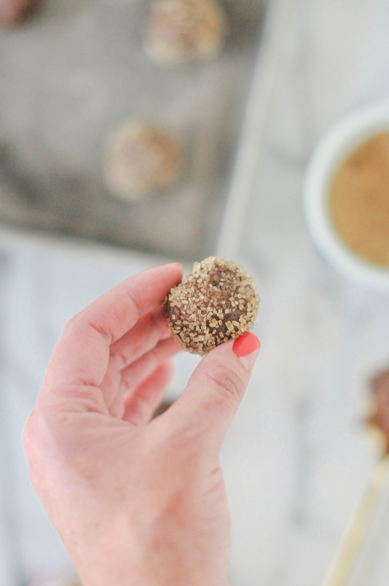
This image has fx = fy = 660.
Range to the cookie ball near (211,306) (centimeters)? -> About 20.2 centimeters
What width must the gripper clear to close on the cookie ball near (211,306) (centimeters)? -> About 3.0 centimeters
